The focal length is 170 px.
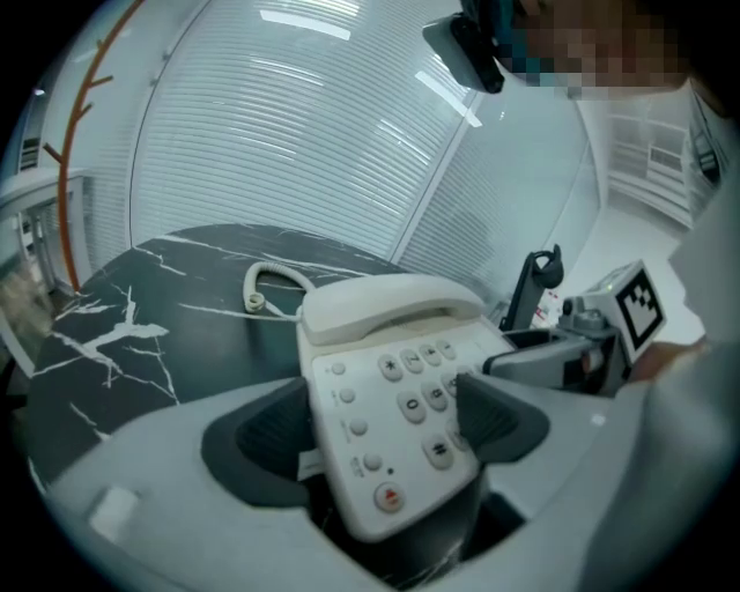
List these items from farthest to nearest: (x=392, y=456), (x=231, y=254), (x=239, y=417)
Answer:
(x=231, y=254) → (x=392, y=456) → (x=239, y=417)

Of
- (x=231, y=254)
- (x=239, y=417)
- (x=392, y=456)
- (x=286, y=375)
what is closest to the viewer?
(x=239, y=417)

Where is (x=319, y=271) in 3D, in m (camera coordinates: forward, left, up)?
(0.348, 0.110, 0.048)

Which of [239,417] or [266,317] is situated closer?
[239,417]

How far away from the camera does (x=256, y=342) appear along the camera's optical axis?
153 millimetres

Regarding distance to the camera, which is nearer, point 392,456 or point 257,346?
point 392,456

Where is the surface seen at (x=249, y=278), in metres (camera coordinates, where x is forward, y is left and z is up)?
(0.211, 0.172, 0.023)

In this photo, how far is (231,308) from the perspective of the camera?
0.17 m

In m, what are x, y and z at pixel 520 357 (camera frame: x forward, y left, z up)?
(0.093, -0.100, -0.043)

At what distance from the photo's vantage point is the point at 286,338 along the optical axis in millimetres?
175

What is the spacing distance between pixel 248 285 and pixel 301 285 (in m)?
0.08

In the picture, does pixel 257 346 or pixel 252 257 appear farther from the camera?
pixel 252 257

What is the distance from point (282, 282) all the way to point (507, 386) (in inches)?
11.21

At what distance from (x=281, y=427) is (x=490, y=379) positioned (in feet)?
0.30

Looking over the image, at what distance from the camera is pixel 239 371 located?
12.2cm

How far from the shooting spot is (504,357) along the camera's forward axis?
0.10 metres

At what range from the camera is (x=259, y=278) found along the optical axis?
23.8 centimetres

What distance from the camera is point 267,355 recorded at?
0.15 metres

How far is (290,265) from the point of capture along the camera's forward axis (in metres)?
0.32

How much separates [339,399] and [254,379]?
9.3cm

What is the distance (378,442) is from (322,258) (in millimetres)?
397

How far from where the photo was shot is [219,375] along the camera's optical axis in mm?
110

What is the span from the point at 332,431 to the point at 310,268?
31.3 centimetres
